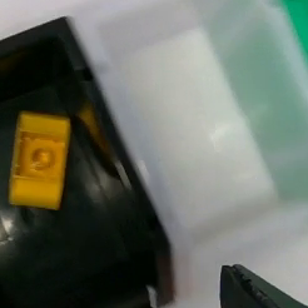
| object width the yellow brick @ column 41, row 161 | 34 mm |
| length (the yellow brick @ column 41, row 161) | 60 mm |
